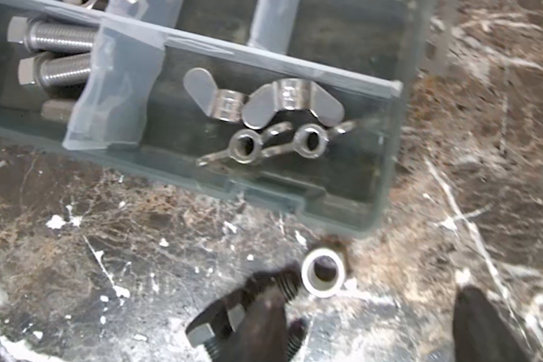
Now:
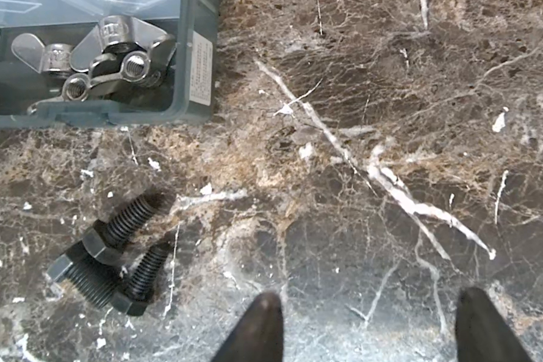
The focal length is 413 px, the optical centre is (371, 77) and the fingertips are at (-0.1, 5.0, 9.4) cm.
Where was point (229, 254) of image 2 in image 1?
[363, 360]
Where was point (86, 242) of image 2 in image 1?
[230, 313]
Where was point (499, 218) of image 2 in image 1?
out of view
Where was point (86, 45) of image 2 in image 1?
[260, 99]
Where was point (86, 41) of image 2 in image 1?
[260, 93]
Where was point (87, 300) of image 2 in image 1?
out of view
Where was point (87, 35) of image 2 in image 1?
[261, 87]
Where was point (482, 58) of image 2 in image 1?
out of view
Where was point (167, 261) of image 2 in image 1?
[299, 350]
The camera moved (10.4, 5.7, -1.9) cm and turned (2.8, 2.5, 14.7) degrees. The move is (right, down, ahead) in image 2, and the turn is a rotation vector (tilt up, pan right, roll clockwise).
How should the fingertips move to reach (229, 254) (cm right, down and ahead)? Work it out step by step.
Same point in image 1: (363, 360)
Lens distortion: small
Without the rotation = (363, 360) rotated by (-2.8, -2.5, -14.7) degrees = (422, 385)
Disparity in x = 422 - 229 = 193 px
Pixels from centre = 422 - 371 = 51 px
Depth = (focal length × move right - pixels from centre × move ahead) / disparity = (413 × 10.4 - 51 × (-1.9)) / 193 = (4295.2 - (-96.9)) / 193 = 4392.1 / 193 = 22.8 cm
Right of the camera ≈ -7.9 cm
Down from the camera ≈ 9.1 cm
From the fingertips = (right, down, depth) - fingertips = (-7.9, 9.1, 22.8) - (-0.1, 5.0, 9.4) = (-7.8, 4.1, 13.4) cm
Between the fingers? no
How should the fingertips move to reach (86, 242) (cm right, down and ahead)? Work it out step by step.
Same point in image 1: (230, 313)
Lens distortion: small
Without the rotation = (230, 313) rotated by (-2.8, -2.5, -14.7) degrees = (275, 376)
Disparity in x = 275 - 86 = 189 px
Pixels from centre = 275 - 371 = -96 px
Depth = (focal length × move right - pixels from centre × move ahead) / disparity = (413 × 10.4 - (-96) × (-1.9)) / 189 = (4295.2 - 182.4) / 189 = 4112.8 / 189 = 21.8 cm
Right of the camera ≈ -15.1 cm
Down from the camera ≈ 8.2 cm
From the fingertips = (right, down, depth) - fingertips = (-15.1, 8.2, 21.8) - (-0.1, 5.0, 9.4) = (-15.0, 3.2, 12.4) cm
Between the fingers? no
